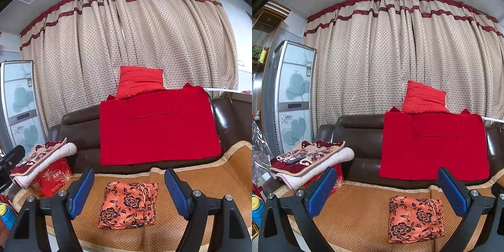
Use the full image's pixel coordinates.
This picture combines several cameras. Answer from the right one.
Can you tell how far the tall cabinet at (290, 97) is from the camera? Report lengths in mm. 953 millimeters
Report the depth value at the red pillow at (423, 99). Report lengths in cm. 101.2 centimeters
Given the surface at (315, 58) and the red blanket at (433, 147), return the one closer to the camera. the red blanket at (433, 147)
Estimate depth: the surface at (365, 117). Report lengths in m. 1.050 meters
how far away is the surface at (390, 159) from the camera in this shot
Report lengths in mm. 826 millimeters
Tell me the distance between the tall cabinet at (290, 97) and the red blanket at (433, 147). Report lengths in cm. 139.6 centimeters
